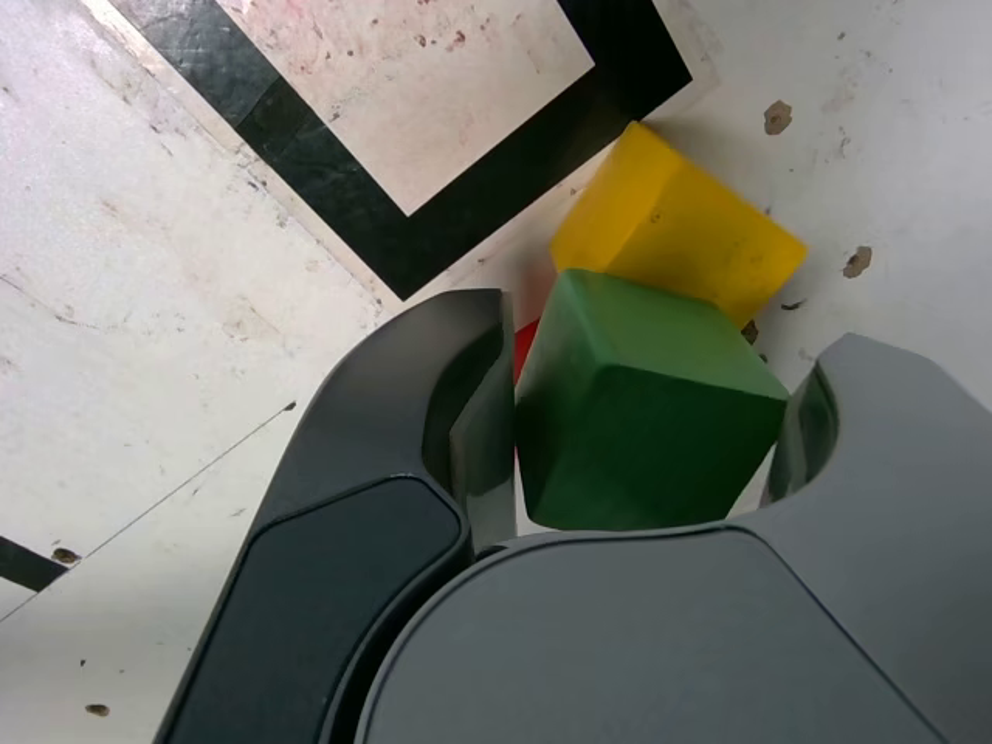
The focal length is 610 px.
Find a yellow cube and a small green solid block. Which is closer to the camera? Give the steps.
Yellow cube: pixel (656, 223), depth: about 12.4 cm
Small green solid block: pixel (648, 409), depth: about 9.9 cm
Comparison: 9.9 < 12.4
Closer: small green solid block
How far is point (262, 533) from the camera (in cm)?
7.0
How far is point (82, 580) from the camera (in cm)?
22.9
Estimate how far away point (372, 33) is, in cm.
13.4
